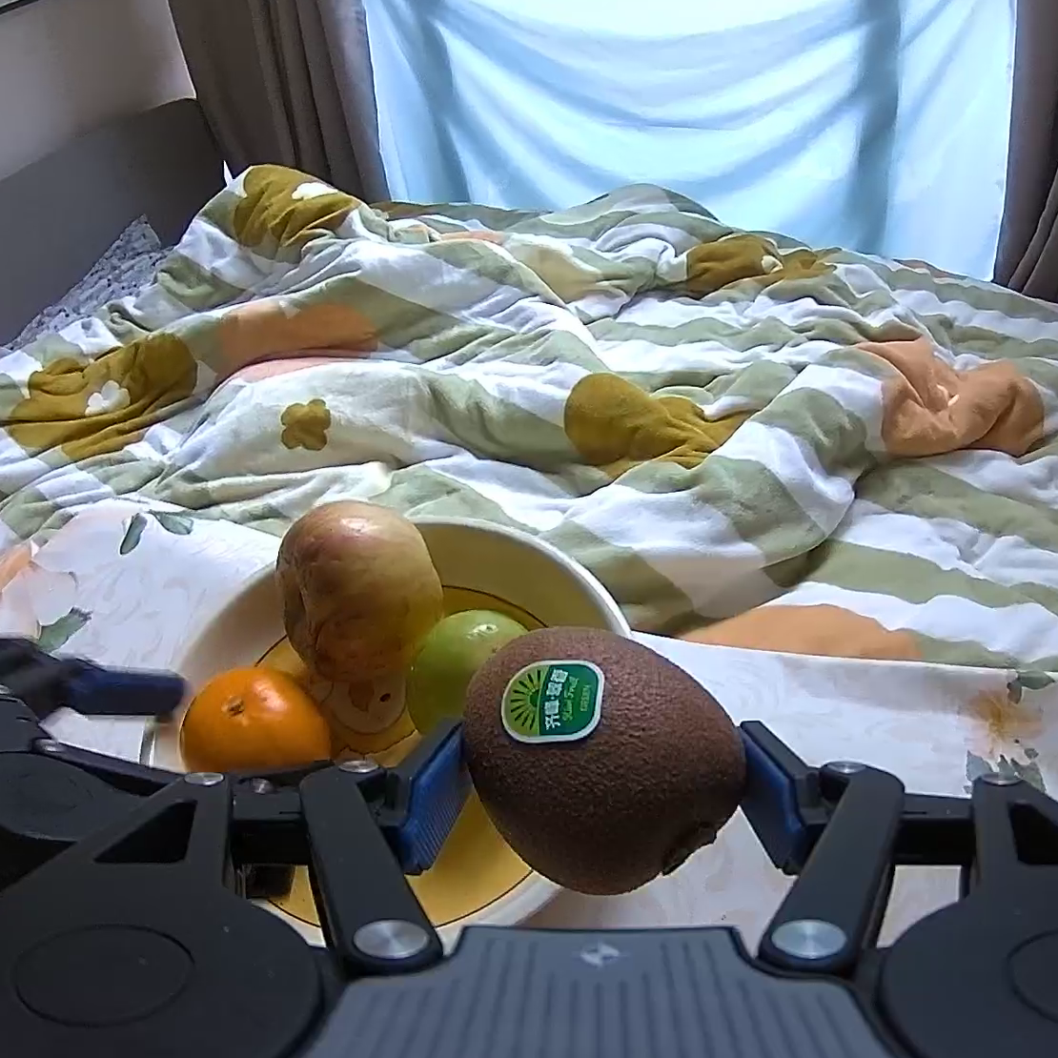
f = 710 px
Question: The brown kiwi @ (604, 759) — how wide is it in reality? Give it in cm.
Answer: In reality, the brown kiwi @ (604, 759) is 5.1 cm wide.

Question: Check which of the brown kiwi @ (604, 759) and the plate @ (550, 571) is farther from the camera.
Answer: Seen from the camera, of the brown kiwi @ (604, 759) and the plate @ (550, 571) the further one is the plate.

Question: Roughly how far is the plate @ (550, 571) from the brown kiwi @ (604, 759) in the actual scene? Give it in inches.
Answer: The distance from the plate @ (550, 571) to the brown kiwi @ (604, 759) is 7.0 in.

